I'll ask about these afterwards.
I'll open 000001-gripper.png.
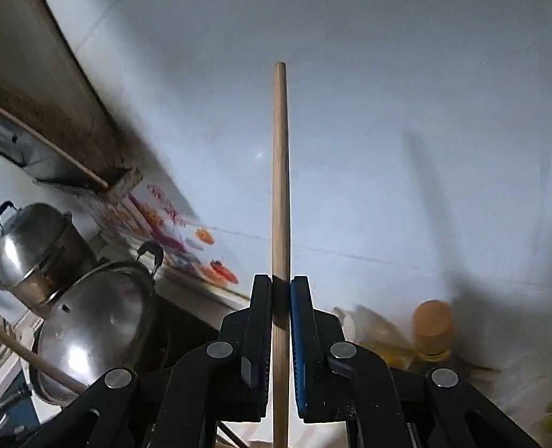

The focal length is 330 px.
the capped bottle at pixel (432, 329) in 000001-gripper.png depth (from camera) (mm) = 226
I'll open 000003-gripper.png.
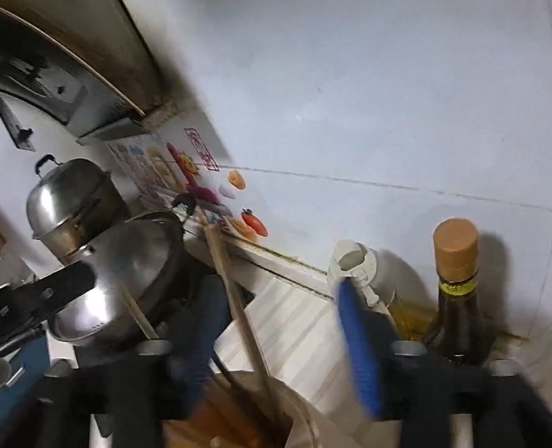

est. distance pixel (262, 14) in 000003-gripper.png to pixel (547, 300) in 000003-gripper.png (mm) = 381
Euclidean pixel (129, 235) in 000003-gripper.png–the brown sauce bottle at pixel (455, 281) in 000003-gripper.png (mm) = 595
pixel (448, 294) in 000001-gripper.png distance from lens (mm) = 281
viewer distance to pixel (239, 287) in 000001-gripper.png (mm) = 607
